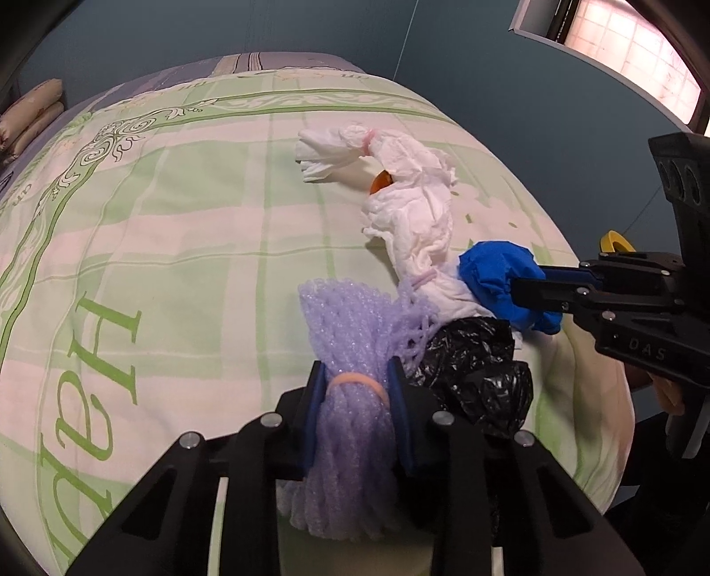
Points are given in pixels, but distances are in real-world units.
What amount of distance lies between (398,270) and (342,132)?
130mm

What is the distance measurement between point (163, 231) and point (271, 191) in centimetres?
9.4

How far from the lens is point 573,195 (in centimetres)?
49.7

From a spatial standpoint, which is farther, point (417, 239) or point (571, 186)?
point (571, 186)

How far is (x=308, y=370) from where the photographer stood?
0.419 ft

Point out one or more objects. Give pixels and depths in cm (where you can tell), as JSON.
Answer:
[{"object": "purple foam net", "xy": [351, 319]}, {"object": "green-and-white bedspread", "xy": [178, 248], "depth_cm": 15.9}, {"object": "black plastic bag", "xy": [471, 363], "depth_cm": 12.0}, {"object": "window", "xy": [621, 49]}]

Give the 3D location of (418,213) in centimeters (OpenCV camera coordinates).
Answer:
(3.7, -5.2, 15.3)

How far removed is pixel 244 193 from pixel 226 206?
0.021 m

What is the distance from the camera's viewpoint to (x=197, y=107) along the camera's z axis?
29.5cm

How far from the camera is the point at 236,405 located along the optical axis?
0.111m

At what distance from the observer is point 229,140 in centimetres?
24.3

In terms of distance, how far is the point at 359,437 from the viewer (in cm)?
8.6

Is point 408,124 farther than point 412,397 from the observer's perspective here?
Yes

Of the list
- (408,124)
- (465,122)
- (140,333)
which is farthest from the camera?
(465,122)

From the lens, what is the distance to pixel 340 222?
19.4 cm

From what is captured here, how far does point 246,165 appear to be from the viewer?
22.1 cm

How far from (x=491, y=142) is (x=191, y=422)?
1.027m

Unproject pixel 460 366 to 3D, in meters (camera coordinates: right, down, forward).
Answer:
(0.050, 0.031, 0.120)
